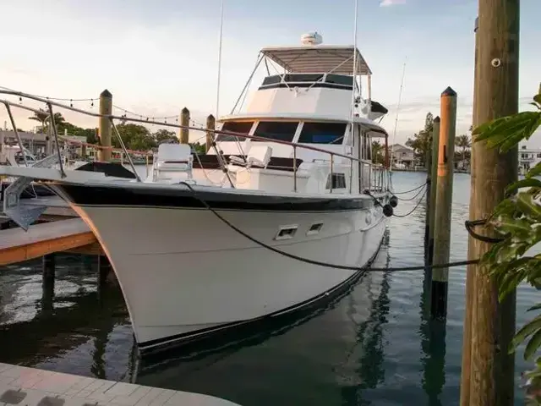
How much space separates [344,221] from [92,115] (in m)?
4.47

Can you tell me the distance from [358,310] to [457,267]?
4.90 m

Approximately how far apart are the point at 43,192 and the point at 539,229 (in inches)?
507

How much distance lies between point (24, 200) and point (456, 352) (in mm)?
8251

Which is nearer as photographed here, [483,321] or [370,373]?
[483,321]

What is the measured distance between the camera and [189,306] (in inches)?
253

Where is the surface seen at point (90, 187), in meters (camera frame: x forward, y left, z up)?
(5.28, 1.94, 0.17)

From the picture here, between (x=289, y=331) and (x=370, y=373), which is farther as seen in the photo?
(x=289, y=331)

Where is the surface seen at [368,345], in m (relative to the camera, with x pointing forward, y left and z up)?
(7.12, -1.42, -2.08)

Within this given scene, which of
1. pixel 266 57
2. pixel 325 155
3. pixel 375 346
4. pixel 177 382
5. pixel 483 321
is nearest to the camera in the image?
pixel 483 321

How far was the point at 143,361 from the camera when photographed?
6219 millimetres

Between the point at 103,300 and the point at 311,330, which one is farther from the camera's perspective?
the point at 103,300

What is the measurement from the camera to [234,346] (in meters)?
6.65

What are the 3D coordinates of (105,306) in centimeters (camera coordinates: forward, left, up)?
(863, 292, -183)

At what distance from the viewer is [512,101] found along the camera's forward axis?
112 inches

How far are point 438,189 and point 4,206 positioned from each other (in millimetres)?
6661

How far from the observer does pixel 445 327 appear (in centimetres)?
798

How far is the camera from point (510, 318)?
292 cm

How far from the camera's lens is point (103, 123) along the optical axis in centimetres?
1294

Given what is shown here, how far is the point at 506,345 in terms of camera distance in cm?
290

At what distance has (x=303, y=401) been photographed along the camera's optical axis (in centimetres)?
533

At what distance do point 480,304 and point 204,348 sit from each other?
4.42m

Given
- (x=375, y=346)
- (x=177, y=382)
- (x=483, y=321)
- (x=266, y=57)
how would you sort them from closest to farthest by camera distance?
(x=483, y=321)
(x=177, y=382)
(x=375, y=346)
(x=266, y=57)
